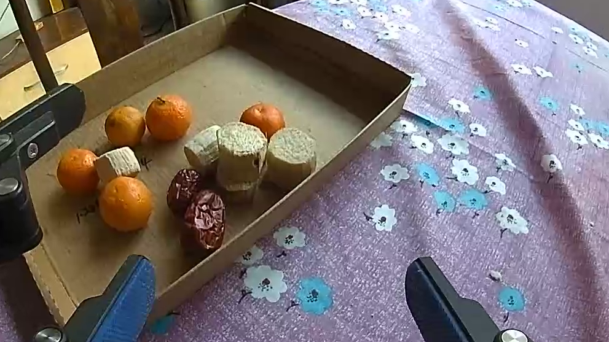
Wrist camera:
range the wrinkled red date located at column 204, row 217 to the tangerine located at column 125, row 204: 51 millimeters.
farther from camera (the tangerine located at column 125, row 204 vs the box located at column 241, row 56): The box.
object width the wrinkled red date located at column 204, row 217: 25 millimeters.
